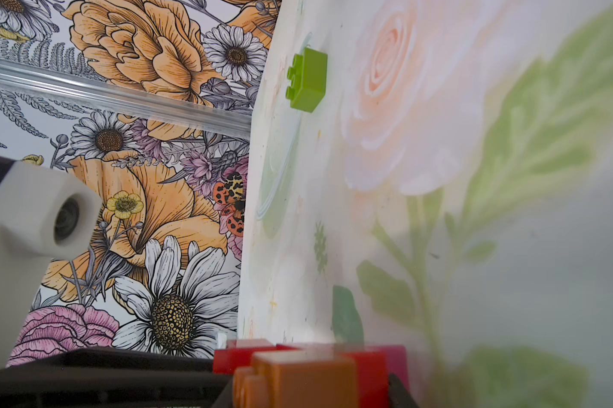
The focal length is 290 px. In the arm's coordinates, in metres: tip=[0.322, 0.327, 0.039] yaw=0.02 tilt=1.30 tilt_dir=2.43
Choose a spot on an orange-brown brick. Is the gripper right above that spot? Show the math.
Orange-brown brick: at (306, 400)
Spot straight below the gripper: (407, 375)
Offset right in the image ≈ 0.027 m (measured parallel to the ground, though from here the point appears left of the landing spot)
Offset up in the image ≈ 0.004 m
Image right, in the arm's axes = (cos(yaw), sin(yaw)) = (cos(0.02), sin(0.02)) = (1.000, 0.020)
Image up, in the arm's axes = (-sin(yaw), cos(yaw)) = (-0.020, 1.000)
Move = offset right × image right + offset up × image up = 0.027 × (1.000, 0.020) + 0.004 × (-0.020, 1.000) = (0.027, 0.005) m
Target = tip + move = (0.322, 0.327) + (0.027, 0.005) = (0.349, 0.332) m
Distance to move = √(0.027² + 0.005²) = 0.027 m
Lined up (within 0.02 m)? 0.027 ≥ 0.02, so no
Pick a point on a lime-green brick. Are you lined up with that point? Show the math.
Lime-green brick: at (308, 80)
Spot straight below the gripper: (407, 375)
Offset right in the image ≈ -0.084 m
Offset up in the image ≈ 0.175 m
Image right, in the arm's axes = (cos(yaw), sin(yaw)) = (cos(0.02), sin(0.02)) = (1.000, 0.020)
Image up, in the arm's axes = (-sin(yaw), cos(yaw)) = (-0.020, 1.000)
Move = offset right × image right + offset up × image up = -0.084 × (1.000, 0.020) + 0.175 × (-0.020, 1.000) = (-0.088, 0.173) m
Target = tip + move = (0.322, 0.327) + (-0.088, 0.173) = (0.234, 0.500) m
Distance to move = √((-0.088)² + 0.173²) = 0.194 m
Lined up (within 0.02 m)? 0.194 ≥ 0.02, so no
